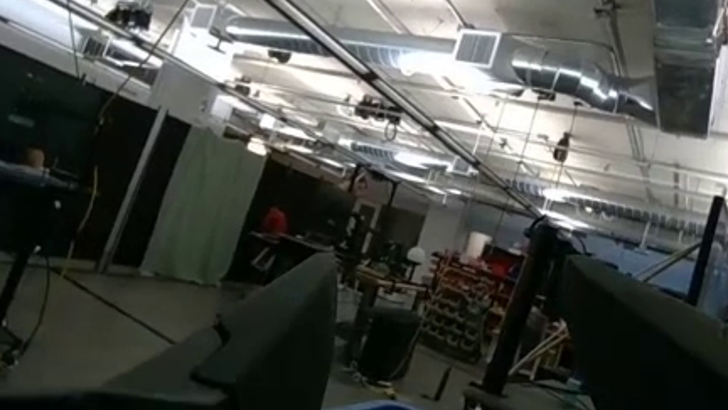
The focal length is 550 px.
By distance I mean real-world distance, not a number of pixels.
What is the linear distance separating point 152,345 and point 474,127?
3.626 meters

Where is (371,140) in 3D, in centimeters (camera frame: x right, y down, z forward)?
(9.0, -67.1, 570.2)

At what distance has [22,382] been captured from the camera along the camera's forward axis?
2684 millimetres

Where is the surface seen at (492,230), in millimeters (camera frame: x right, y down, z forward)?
(1291, 250, 5379)

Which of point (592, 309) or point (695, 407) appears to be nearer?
point (695, 407)

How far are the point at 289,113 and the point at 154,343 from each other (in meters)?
2.864

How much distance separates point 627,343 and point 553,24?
4.004 meters

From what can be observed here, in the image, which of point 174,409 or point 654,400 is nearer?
point 174,409

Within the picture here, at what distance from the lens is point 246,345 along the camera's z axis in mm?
70

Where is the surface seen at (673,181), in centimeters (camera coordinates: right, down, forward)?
(304.3, -22.9, 513.7)

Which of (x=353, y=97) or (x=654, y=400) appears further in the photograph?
(x=353, y=97)

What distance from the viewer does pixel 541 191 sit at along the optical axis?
5.602 m

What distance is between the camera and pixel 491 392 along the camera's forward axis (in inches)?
48.24

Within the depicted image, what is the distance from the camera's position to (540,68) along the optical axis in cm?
361.4

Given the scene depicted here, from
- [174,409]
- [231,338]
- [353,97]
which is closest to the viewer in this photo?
[174,409]

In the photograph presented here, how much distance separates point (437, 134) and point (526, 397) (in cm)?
430.2

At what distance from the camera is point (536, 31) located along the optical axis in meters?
3.804

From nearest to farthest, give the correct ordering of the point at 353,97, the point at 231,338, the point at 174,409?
the point at 174,409 → the point at 231,338 → the point at 353,97

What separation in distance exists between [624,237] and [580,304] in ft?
19.561

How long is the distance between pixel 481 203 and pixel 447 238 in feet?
1.619

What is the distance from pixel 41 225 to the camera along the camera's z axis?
305.1 centimetres

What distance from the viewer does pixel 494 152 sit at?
5624mm

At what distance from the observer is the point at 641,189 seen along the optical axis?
17.765ft
